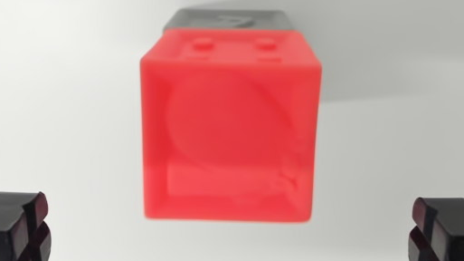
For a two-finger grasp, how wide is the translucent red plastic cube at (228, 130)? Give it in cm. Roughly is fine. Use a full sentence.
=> The translucent red plastic cube at (228, 130) is roughly 5 centimetres across.
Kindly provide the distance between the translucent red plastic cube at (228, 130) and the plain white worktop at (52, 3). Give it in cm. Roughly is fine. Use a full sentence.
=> From the translucent red plastic cube at (228, 130) to the plain white worktop it is 14 centimetres.
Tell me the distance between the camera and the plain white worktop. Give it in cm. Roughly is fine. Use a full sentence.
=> The camera is separated from the plain white worktop by 23 centimetres.
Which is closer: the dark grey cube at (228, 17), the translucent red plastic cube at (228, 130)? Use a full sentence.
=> Between the dark grey cube at (228, 17) and the translucent red plastic cube at (228, 130), the one that comes first in depth is the translucent red plastic cube.
